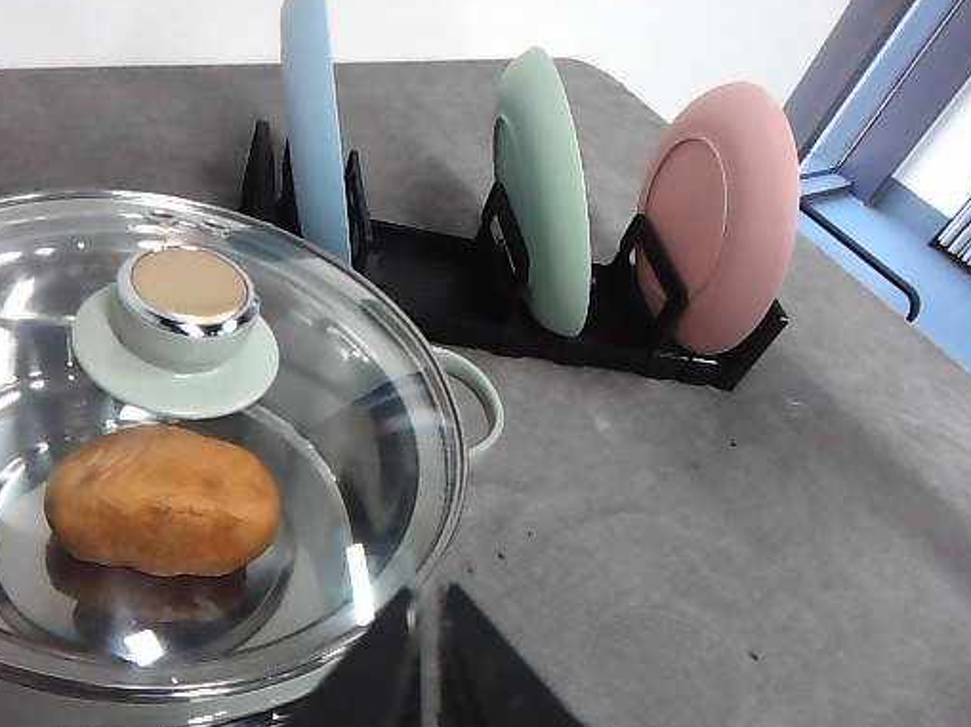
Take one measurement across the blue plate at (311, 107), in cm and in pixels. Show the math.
Physical size ≈ 3.0 cm
Opposite edges: (284, 123), (337, 117)
Size in the image = √((337 - 284)² + (123 - 117)²) = 53 px
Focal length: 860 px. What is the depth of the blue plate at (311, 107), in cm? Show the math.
Distance = focal length · physical size / size in the image = 860 · 3.0 / 53 = 48.7 cm
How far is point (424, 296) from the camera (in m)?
0.66
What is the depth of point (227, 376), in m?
0.30
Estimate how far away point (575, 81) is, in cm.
107.1
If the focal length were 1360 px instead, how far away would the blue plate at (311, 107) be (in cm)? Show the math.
Distance = focal length · physical size / size in the image = 1360 · 3.0 / 53 = 77.0 cm
